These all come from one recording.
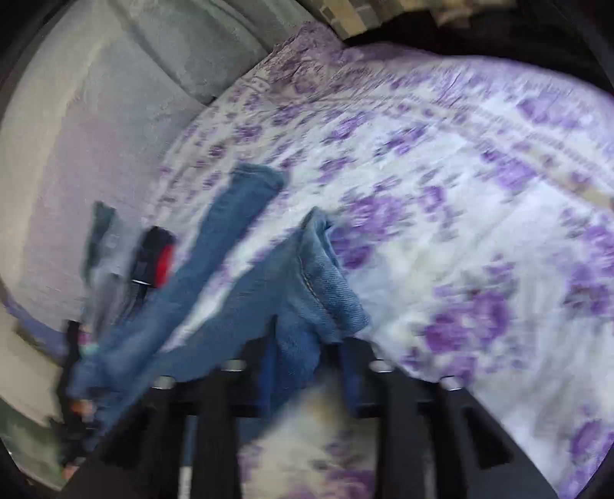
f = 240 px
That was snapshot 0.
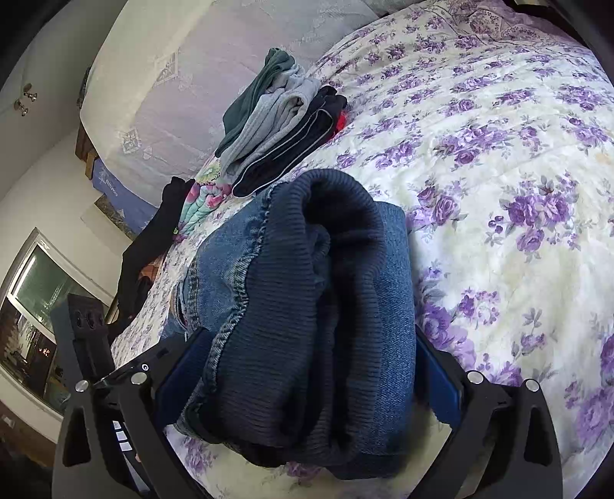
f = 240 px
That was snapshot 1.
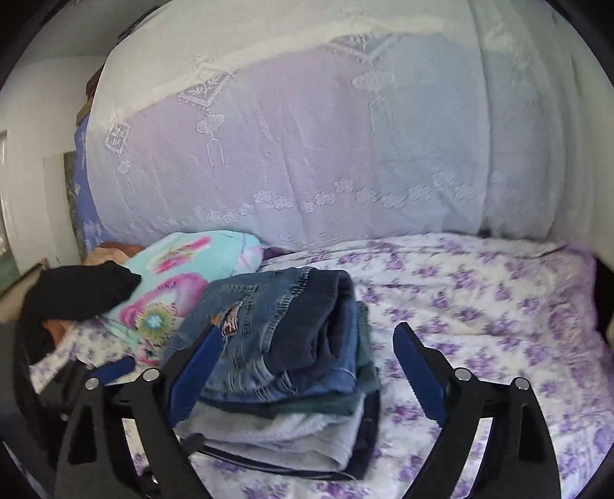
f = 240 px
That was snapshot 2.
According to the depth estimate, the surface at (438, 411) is 0.063 m from the camera.
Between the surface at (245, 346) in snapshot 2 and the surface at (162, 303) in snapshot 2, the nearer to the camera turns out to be the surface at (245, 346) in snapshot 2.
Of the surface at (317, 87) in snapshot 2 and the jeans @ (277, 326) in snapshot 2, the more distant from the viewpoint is the surface at (317, 87) in snapshot 2.
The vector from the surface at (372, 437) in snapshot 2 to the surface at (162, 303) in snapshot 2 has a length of 0.443 m.
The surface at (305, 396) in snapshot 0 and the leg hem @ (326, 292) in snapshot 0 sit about 0.055 m from each other.
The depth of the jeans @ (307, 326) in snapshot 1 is 0.076 m.
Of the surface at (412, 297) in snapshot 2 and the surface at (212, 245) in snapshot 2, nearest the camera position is the surface at (412, 297) in snapshot 2.
